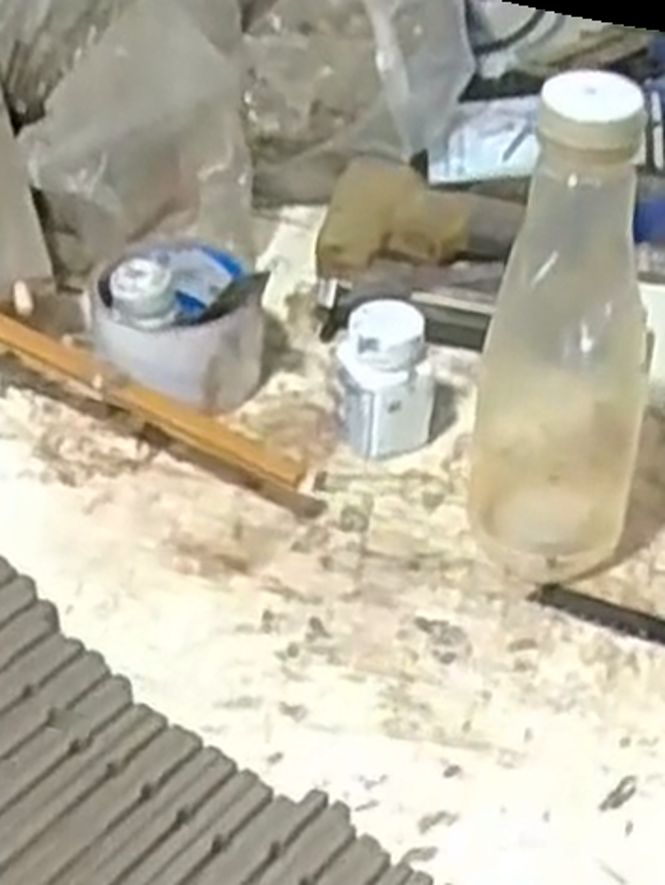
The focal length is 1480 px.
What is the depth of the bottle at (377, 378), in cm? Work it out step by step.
Opposite edges: (375, 299), (391, 458)
True size ≈ 7.8 cm
Apparent size = sqrt((391 - 375)^2 + (458 - 299)^2) = 160 px
Depth = focal length * true size / apparent size = 1480 * 7.8 / 160 = 72.2 cm
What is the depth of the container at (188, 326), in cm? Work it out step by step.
Opposite edges: (88, 324), (266, 324)
True size ≈ 9.1 cm
Apparent size = 266 - 88 = 178 px
Depth = focal length * true size / apparent size = 1480 * 9.1 / 178 = 75.7 cm
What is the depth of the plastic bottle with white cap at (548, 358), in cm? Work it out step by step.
Opposite edges: (609, 72), (538, 585)
True size ≈ 21.8 cm
Apparent size = sqrt((609 - 538)^2 + (585 - 72)^2) = 518 px
Depth = focal length * true size / apparent size = 1480 * 21.8 / 518 = 62.3 cm
